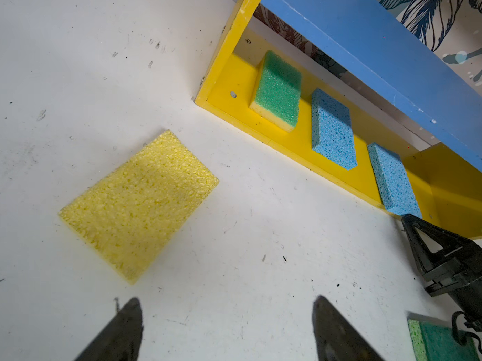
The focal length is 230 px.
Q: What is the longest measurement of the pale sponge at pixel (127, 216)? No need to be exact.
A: 12 centimetres
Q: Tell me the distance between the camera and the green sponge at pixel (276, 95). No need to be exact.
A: 33 centimetres
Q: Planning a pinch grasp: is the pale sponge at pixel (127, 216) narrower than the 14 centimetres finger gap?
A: yes
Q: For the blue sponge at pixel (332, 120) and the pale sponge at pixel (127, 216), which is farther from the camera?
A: the blue sponge
